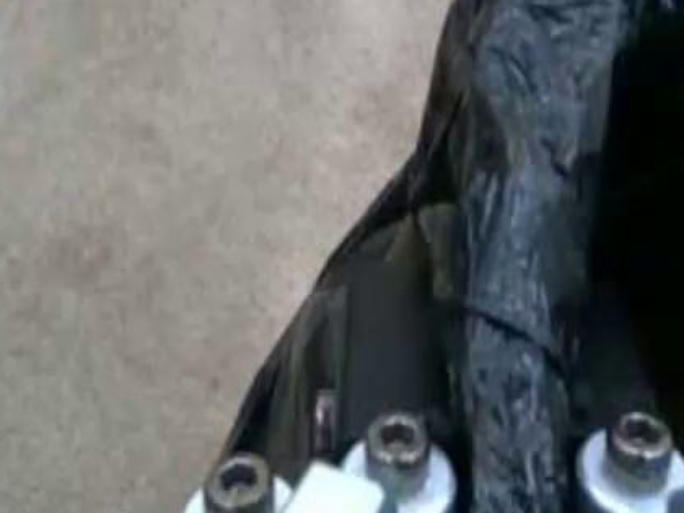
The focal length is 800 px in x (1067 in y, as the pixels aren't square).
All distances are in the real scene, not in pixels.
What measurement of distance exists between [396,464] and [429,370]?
17 mm

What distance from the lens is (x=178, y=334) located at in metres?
0.49

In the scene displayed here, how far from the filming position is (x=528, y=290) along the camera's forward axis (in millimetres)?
102

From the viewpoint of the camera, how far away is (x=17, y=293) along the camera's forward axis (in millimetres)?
482

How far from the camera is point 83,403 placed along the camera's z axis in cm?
45.8

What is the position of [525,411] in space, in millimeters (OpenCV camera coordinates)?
(23, 14, 96)

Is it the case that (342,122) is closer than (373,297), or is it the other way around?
(373,297)

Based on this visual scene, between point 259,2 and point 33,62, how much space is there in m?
0.19

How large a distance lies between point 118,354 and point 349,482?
0.41 m

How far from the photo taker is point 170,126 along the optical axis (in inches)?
22.82

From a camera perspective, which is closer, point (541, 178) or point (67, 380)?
point (541, 178)

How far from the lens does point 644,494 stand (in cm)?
9.1

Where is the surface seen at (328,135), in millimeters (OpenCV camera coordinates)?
(-9, -69, 614)

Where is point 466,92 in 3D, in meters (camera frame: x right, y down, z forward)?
(0.019, -0.019, 0.119)

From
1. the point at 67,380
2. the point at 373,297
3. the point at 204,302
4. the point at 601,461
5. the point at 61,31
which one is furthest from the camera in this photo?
the point at 61,31

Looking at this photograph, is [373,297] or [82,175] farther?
[82,175]

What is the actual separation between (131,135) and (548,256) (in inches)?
19.54

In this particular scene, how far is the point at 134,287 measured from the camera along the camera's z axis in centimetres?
50.4

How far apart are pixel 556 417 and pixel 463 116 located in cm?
3.8

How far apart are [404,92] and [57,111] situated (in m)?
0.27

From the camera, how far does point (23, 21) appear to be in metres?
0.59

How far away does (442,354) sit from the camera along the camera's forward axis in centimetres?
10.7

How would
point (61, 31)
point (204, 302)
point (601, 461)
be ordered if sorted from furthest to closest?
point (61, 31) > point (204, 302) > point (601, 461)
